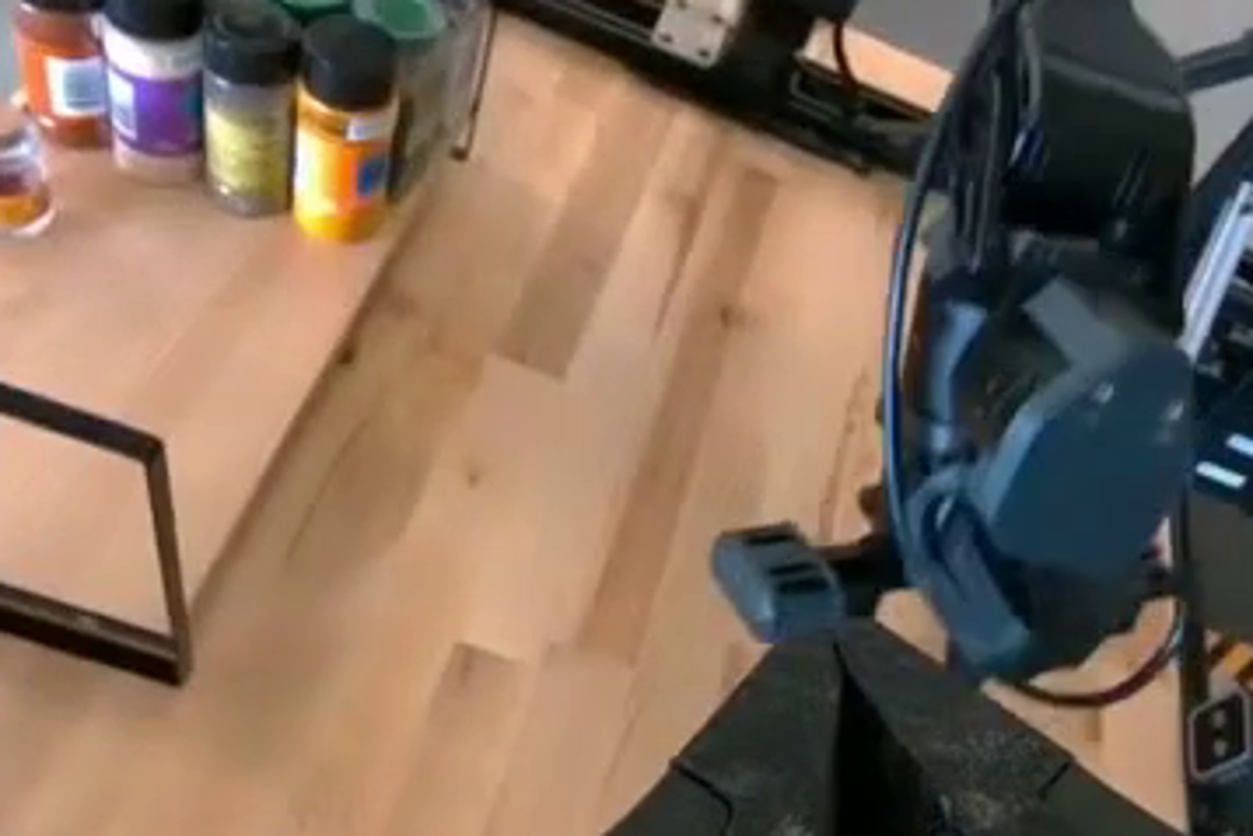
(1) Suppose someone pokes the orange jar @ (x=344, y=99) so it slides right in the picture; does it go away from the centre or toward the centre of the frame? Answer in JSON.
Solution: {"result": "toward the centre"}
(2) After flipping this image so top swaps with bottom, is the orange jar on the right or left? Answer in JSON.
Solution: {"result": "left"}
